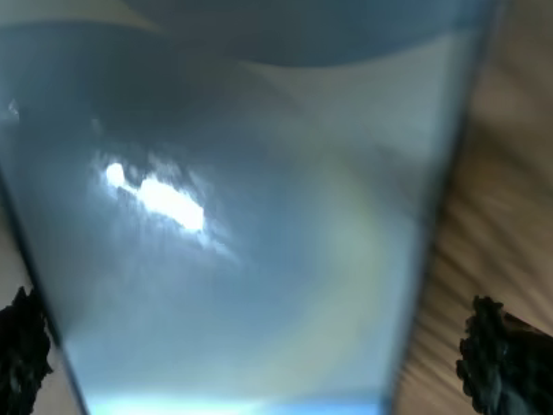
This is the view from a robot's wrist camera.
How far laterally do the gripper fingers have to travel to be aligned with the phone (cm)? Left by 0.7 cm.
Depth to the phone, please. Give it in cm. 7.2 cm.
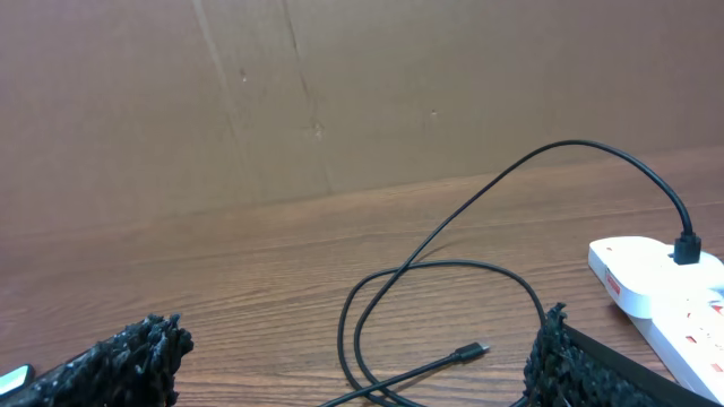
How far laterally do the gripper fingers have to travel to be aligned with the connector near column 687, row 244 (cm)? Right by 23.1 cm.
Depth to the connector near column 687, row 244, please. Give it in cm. 25.7 cm.
